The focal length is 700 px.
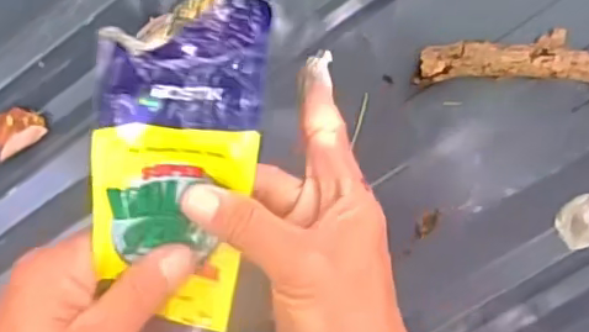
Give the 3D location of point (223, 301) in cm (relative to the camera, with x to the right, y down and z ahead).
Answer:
(-3.3, 6.2, 32.0)

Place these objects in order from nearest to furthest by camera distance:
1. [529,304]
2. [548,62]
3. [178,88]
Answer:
[178,88], [548,62], [529,304]

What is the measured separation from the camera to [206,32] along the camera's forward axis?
283 millimetres

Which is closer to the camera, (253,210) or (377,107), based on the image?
(253,210)

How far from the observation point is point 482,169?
1.668 feet

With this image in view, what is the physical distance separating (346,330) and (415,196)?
0.236m

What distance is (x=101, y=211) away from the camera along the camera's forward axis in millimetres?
299

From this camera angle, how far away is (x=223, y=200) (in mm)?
303

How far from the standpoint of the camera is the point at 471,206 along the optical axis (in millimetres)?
512

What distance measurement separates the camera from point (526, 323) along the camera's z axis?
51.9 centimetres

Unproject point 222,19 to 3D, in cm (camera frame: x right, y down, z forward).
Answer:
(-2.9, -6.0, 28.3)

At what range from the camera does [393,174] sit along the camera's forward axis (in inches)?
20.07

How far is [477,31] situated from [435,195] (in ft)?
0.398

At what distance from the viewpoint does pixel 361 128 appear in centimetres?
50.6

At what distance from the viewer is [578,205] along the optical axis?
47.9 cm

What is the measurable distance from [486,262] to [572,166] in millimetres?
92

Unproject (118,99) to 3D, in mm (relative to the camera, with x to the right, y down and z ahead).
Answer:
(-72, -27, 282)

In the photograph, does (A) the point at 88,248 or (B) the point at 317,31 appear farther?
(B) the point at 317,31

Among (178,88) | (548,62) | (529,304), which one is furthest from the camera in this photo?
(529,304)

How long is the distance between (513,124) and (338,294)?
0.264m

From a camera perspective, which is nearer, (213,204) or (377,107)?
(213,204)

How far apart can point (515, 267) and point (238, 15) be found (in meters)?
0.322
